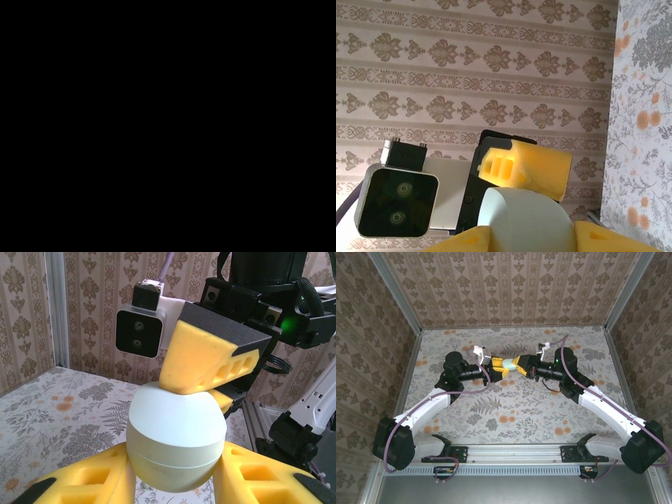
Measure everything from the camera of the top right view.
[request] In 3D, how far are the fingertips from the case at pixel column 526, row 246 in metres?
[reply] roughly 0.016 m
